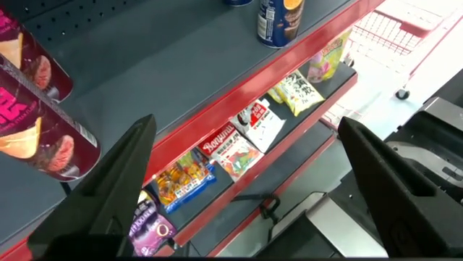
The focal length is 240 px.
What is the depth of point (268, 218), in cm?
114.8
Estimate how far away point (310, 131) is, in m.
1.256
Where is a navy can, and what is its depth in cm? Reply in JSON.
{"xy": [280, 11], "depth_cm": 33.3}
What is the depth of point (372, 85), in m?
1.496
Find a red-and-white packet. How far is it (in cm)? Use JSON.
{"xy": [226, 146], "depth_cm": 72.5}
